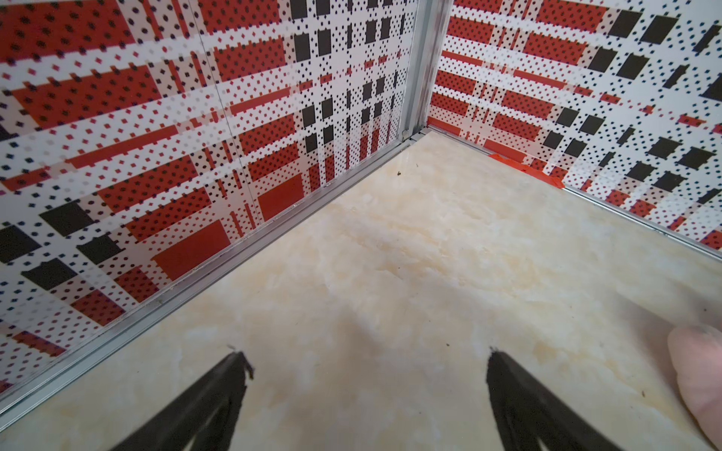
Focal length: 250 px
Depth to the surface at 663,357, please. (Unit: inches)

~8in

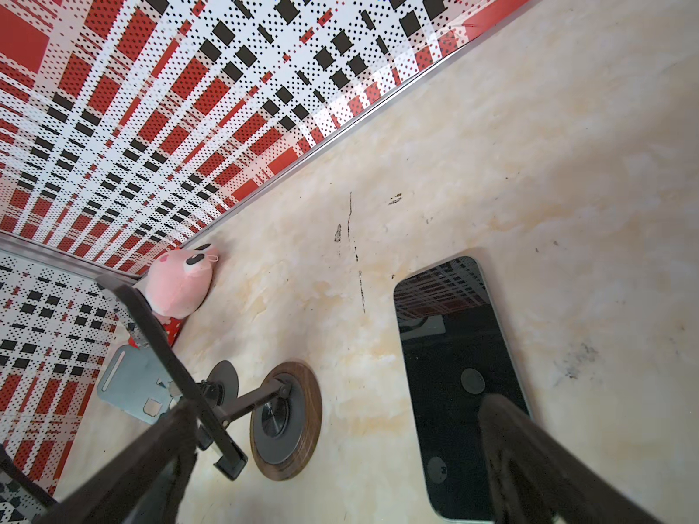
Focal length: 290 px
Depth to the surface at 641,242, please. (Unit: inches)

~7in

